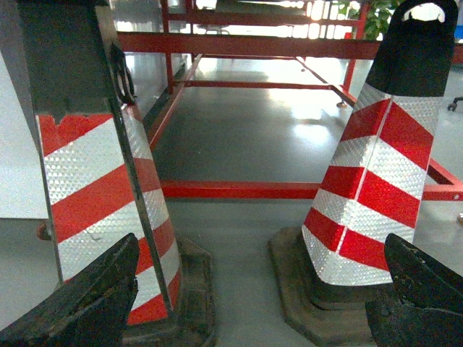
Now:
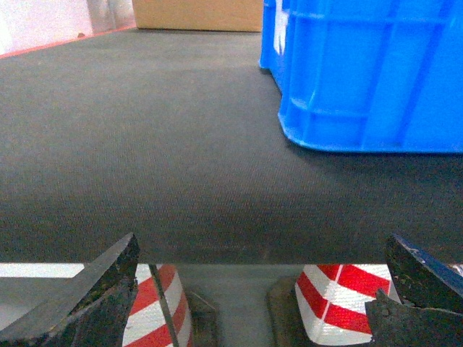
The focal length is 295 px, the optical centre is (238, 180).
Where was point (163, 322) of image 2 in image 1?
[141, 235]
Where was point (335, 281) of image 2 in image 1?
[354, 200]
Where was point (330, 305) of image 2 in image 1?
[348, 232]
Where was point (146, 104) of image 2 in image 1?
out of view
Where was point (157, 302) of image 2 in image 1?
[132, 203]
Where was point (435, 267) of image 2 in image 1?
on the gripper
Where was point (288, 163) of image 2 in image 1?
out of view
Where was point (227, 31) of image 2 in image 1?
out of view
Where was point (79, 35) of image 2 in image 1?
out of view
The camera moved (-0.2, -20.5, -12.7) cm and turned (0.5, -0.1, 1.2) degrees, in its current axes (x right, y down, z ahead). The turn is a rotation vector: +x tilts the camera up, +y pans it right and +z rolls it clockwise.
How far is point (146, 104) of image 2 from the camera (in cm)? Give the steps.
Match in image 1: out of view, so can't triangulate
Depth ≈ 32.9 cm
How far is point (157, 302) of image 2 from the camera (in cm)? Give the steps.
Match in image 1: (132, 203)
Lens distortion: small
Corrected for the turn = (132, 203) rotated by (-0.5, 0.1, -1.2) degrees = (133, 208)
Parallax in y = 208 - 302 = -94 px
Pixels from centre = 208 - 180 = 28 px
Depth = (focal length · move down - pixels from centre · move ahead) / parallax = (295 · (-20.5) - 28 · (-12.7)) / (-94) = (-6047.5 - (-355.6)) / (-94) = -5691.9 / (-94) = 60.6 cm
